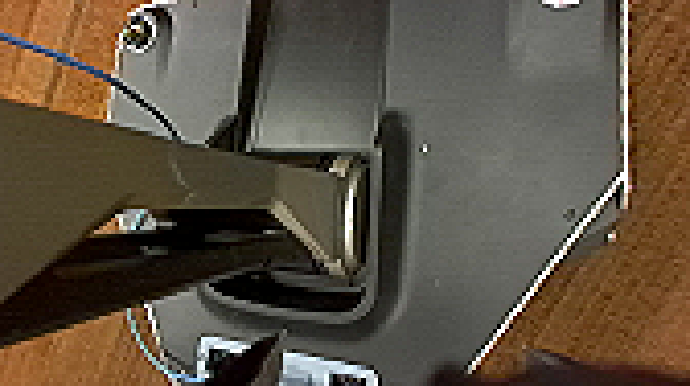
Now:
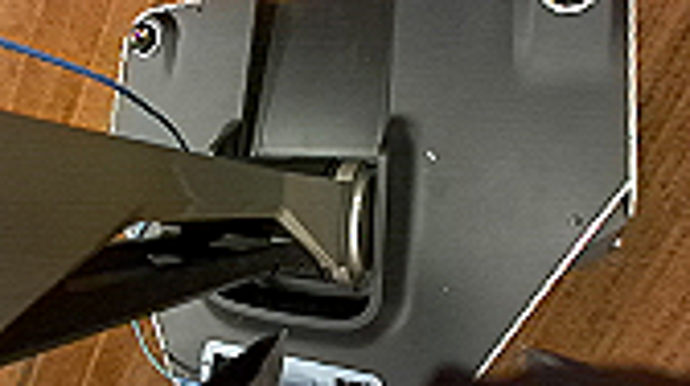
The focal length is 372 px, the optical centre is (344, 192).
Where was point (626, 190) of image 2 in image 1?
[617, 184]
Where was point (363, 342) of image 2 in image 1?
[359, 337]
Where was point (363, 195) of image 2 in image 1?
[358, 188]
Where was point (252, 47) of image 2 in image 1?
[248, 41]
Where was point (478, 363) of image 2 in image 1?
[470, 358]
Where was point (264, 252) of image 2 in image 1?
[257, 244]
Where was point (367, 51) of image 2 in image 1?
[362, 46]
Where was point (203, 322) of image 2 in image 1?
[198, 317]
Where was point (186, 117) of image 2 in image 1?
[182, 112]
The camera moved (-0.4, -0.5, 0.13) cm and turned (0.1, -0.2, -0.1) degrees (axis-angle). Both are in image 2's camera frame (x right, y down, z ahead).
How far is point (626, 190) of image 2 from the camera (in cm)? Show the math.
In image 1: (617, 184)
Lens distortion: small
Without the rotation = (617, 184) rotated by (-0.1, 0.2, 0.1) degrees = (619, 185)
Parallax in x = 619 - 626 = -7 px, too small to triangulate
Depth ~ 34.0 cm
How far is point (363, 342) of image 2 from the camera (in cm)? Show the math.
In image 1: (359, 337)
Lens distortion: small
Without the rotation = (359, 337) rotated by (-0.1, 0.2, 0.1) degrees = (360, 338)
Parallax in y = 338 - 342 = -4 px, too small to triangulate
Depth ~ 39.5 cm
